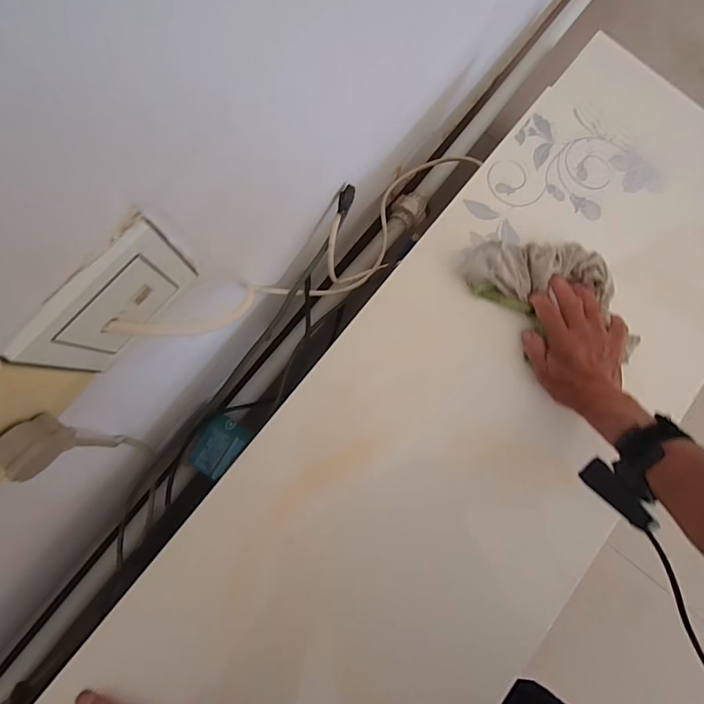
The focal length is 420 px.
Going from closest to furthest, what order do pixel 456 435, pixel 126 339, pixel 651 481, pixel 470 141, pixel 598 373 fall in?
pixel 126 339 < pixel 651 481 < pixel 598 373 < pixel 456 435 < pixel 470 141

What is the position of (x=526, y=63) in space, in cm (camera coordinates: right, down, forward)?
(33.1, -54.9, 77.7)

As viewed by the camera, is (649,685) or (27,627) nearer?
(27,627)

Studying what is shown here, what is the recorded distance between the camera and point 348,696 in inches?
20.91

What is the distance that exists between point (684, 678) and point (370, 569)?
60.8 centimetres

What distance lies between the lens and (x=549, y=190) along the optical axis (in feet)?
1.712

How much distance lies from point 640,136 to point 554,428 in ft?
1.283

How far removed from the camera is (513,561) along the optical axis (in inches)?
22.60

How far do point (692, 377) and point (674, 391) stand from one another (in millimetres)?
25

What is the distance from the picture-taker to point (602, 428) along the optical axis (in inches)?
16.50

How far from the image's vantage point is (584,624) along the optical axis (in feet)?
2.777

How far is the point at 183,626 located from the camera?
1.603 ft

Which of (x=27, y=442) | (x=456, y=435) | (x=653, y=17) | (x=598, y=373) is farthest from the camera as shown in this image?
(x=653, y=17)

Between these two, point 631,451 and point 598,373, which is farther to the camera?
point 598,373

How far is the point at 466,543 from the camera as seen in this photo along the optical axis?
593 millimetres

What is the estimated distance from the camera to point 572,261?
49.6cm

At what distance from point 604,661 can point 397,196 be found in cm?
92.7

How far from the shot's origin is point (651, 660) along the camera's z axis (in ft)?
2.543

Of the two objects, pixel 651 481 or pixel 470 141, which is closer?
pixel 651 481

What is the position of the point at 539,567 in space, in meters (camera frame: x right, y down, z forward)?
(0.241, 0.274, 0.564)

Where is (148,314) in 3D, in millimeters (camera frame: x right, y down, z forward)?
(-122, -24, 251)

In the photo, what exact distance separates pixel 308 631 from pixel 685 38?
1613 mm

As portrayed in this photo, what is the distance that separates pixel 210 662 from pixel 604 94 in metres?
0.853
